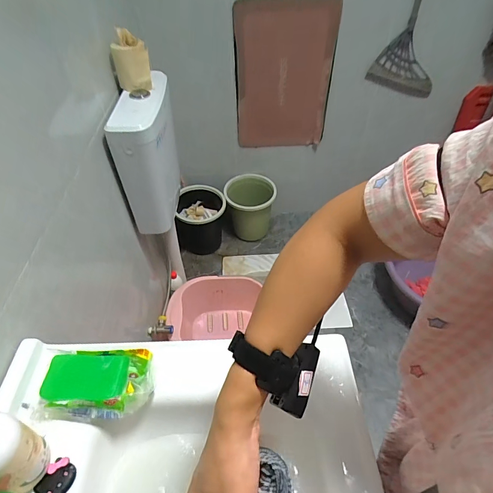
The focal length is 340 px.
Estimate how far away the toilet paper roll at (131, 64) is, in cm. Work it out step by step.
Edges: (124, 28), (133, 93)
True span ≈ 18.5 cm
Span in pixels = √((133 − 124)² + (93 − 28)²) = 66 px
Distance = focal length × true span ÷ span in pixels = 340 × 18.5 ÷ 66 = 95.3 cm
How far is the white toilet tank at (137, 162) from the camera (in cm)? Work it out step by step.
Edges: (151, 71), (172, 223)
True span ≈ 47.2 cm
Span in pixels = √((172 − 151)² + (223 − 71)²) = 153 px
Distance = focal length × true span ÷ span in pixels = 340 × 47.2 ÷ 153 = 104.9 cm
